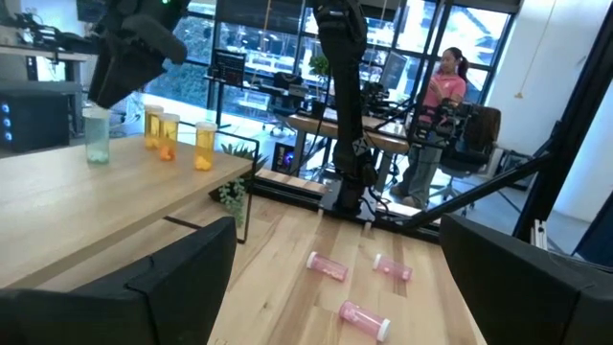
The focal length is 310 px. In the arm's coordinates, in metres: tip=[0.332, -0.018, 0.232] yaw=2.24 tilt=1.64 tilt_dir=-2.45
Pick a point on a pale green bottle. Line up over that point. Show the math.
Pale green bottle: at (97, 137)
Where the gripper would land: below the image
Error right in the image ≈ -0.249 m
Error up in the image ≈ 0.251 m
Image right, in the arm's axes = (cos(yaw), sin(yaw)) = (cos(2.24), sin(2.24)) = (-0.620, 0.784)
Image up, in the arm's axes = (-sin(yaw), cos(yaw)) = (-0.784, -0.620)
Move = error right × image right + error up × image up = -0.249 × (-0.620, 0.784) + 0.251 × (-0.784, -0.620) = (-0.042, -0.351) m
New position = tip + move = (0.332, -0.018) + (-0.042, -0.351) = (0.290, -0.369) m
Length of the move = √((-0.042)² + (-0.351)²) = 0.354 m
Already lined up (within 0.02 m)? 0.354 ≥ 0.02, so no
